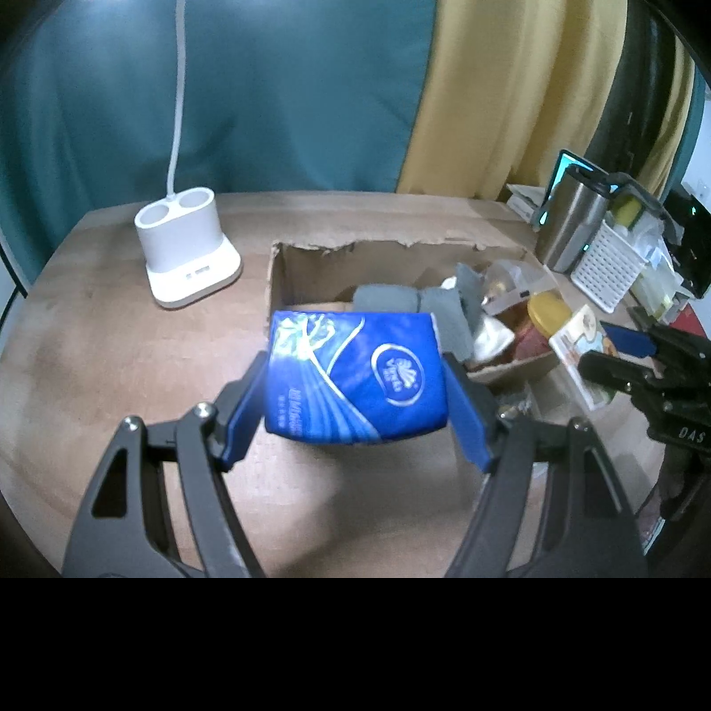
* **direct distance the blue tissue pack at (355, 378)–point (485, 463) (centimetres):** 5.6
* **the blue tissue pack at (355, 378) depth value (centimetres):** 9.7
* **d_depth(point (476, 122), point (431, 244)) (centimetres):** 12.0
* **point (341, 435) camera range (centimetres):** 8.8
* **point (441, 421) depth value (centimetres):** 9.4
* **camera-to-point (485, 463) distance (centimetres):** 5.7
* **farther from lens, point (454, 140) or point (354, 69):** point (454, 140)
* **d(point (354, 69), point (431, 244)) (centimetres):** 26.2
